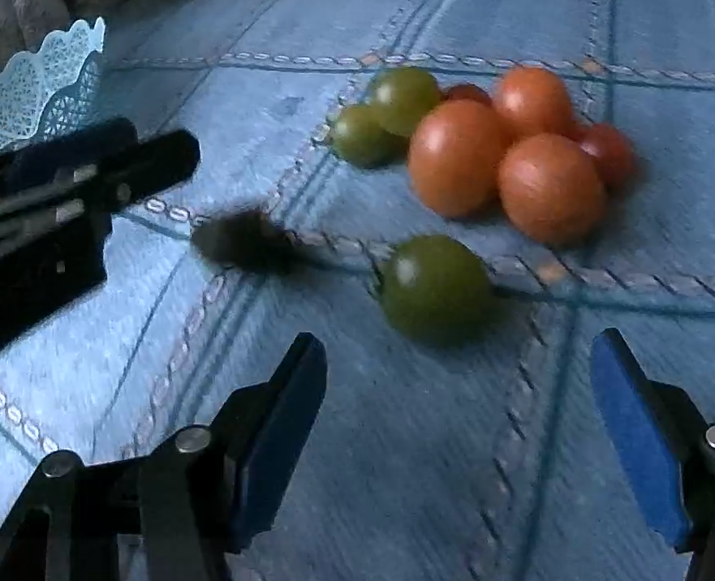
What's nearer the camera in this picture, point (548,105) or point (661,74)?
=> Point (548,105)
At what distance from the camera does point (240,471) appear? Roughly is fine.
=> ~8cm
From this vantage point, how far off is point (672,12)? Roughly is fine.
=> ~23cm
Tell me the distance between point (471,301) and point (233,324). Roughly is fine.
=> ~9cm
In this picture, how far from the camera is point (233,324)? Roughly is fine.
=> ~19cm
